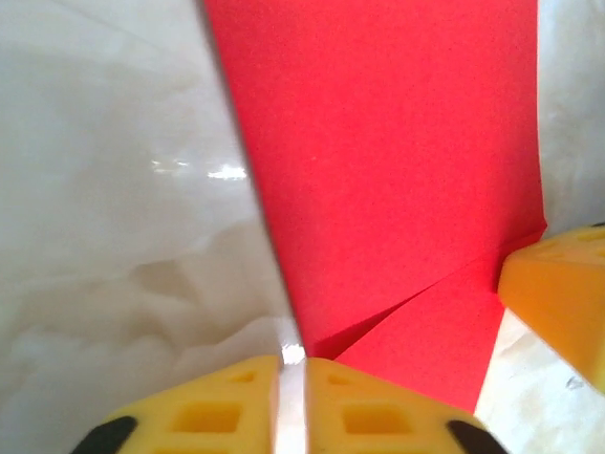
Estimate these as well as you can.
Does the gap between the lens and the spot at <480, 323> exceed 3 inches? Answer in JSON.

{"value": true}

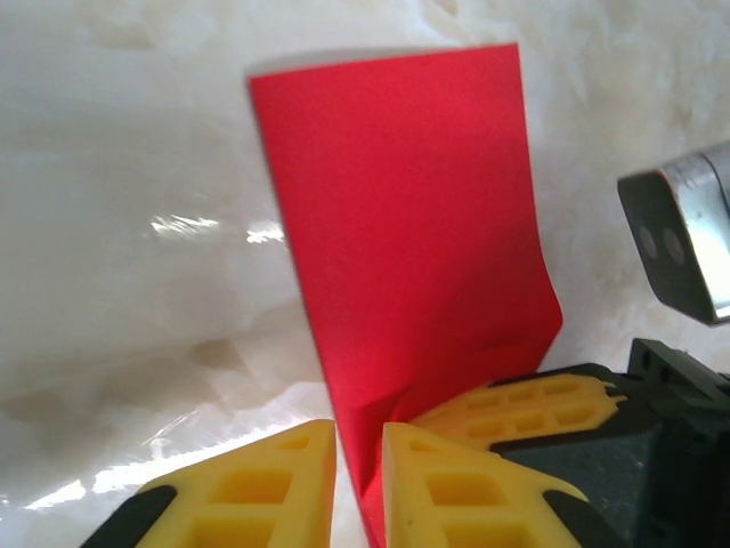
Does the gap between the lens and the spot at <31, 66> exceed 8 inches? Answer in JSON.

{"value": false}

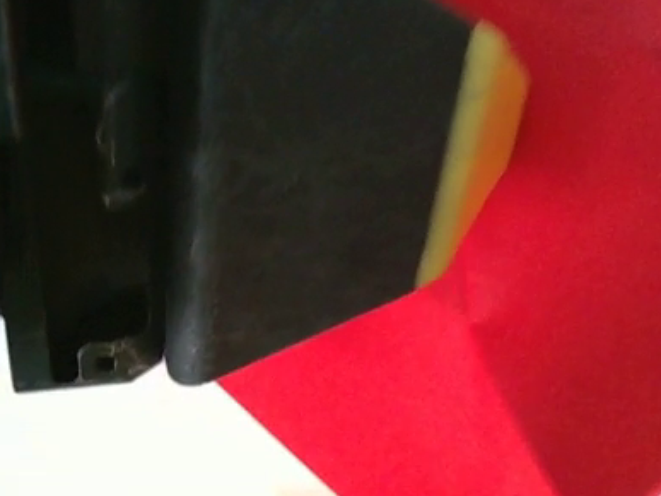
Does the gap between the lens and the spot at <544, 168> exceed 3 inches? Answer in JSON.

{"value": true}

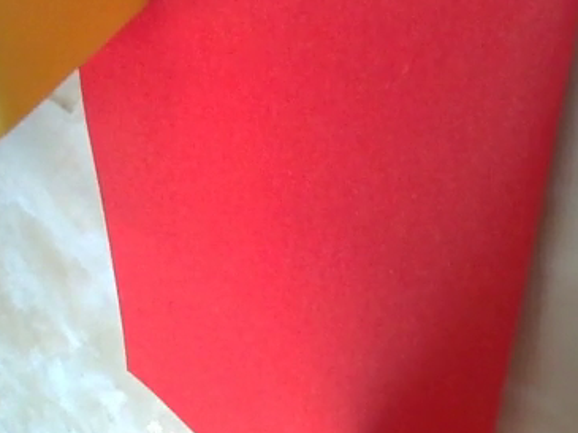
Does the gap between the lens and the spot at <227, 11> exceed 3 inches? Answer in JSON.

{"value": true}

